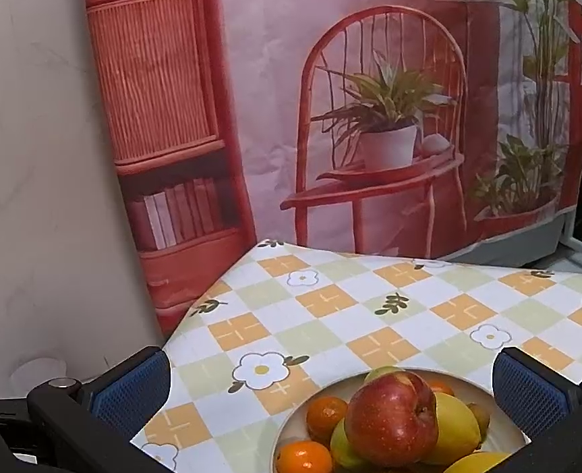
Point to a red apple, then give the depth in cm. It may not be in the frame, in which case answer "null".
392,418, 28.7 centimetres
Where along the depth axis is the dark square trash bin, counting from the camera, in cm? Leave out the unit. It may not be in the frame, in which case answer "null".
null
